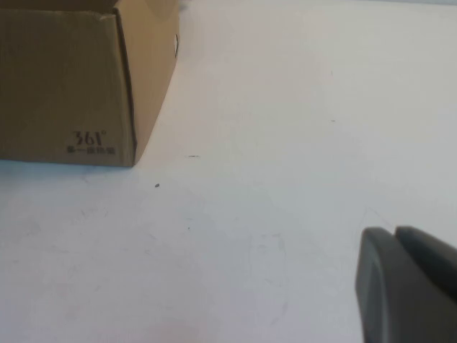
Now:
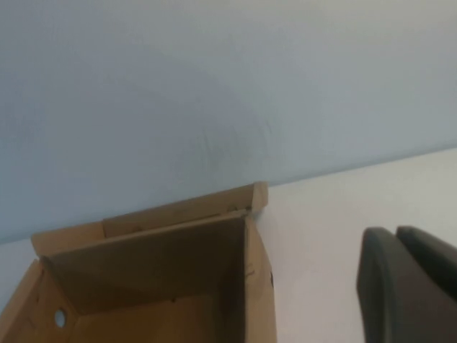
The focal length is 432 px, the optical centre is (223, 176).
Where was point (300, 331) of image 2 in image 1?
[179, 100]
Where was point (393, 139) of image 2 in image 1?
out of view
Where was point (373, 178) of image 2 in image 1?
[309, 8]
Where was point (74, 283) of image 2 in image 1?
out of view
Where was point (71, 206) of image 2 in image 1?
out of view
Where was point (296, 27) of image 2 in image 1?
out of view
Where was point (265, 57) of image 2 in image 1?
out of view
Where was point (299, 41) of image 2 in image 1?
out of view
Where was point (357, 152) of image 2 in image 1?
out of view
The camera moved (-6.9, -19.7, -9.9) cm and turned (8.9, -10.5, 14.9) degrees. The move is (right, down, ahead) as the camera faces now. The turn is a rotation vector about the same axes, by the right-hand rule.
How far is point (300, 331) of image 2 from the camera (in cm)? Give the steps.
In image 1: (179, 100)
Lens distortion: small
With the camera's turn undone = (179, 100) rotated by (-8.9, 10.5, -14.9) degrees = (249, 171)
Shift in y = 171 - 331 = -160 px
Pixels from centre = 171 - 176 = -5 px
Depth = (focal length * move down - pixels from centre * move ahead) / shift = (432 * (-19.7) - (-5) * (-9.9)) / (-160) = (-8510.4 - 49.5) / (-160) = -8559.9 / (-160) = 53.5 cm
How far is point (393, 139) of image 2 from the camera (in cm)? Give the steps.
In image 1: out of view, so can't triangulate
Depth ≈ 77.4 cm
